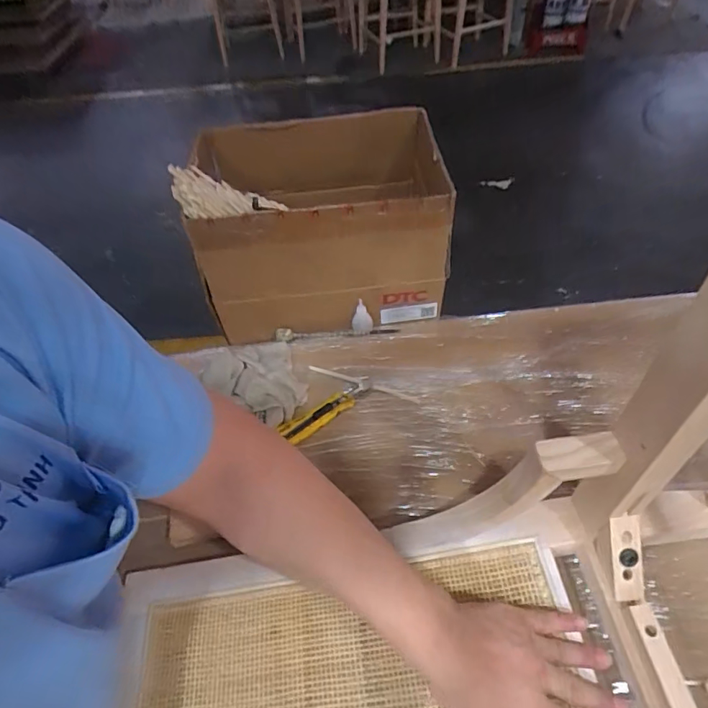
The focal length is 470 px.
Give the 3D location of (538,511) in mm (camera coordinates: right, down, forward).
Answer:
(202, 172, 515)

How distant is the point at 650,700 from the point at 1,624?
1.628 ft

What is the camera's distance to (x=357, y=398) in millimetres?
732

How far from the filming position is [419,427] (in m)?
0.703

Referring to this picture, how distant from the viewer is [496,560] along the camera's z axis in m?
0.505

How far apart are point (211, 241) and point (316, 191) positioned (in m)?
0.336

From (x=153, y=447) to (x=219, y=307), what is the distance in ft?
1.664

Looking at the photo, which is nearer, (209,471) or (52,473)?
(52,473)

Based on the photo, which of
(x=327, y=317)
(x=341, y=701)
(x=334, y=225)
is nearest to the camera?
(x=341, y=701)

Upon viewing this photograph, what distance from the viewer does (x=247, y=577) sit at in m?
0.550

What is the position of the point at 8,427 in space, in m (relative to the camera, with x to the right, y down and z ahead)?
(-0.159, 0.034, 0.217)

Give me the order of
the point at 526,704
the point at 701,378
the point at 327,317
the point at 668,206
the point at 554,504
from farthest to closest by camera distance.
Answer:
the point at 668,206
the point at 327,317
the point at 554,504
the point at 526,704
the point at 701,378

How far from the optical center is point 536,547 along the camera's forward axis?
0.501 meters

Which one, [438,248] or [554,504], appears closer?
[554,504]

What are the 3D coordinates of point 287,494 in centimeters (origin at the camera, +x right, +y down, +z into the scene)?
(-5.4, 11.4, 38.2)

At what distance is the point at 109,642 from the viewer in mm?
305

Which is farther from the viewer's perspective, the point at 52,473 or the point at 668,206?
the point at 668,206

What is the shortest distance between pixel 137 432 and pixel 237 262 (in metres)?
0.456

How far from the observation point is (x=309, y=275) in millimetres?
745

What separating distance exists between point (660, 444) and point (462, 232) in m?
1.911

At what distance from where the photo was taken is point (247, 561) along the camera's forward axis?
566 mm

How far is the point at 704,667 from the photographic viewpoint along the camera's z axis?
501mm

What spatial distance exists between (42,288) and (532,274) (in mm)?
2091
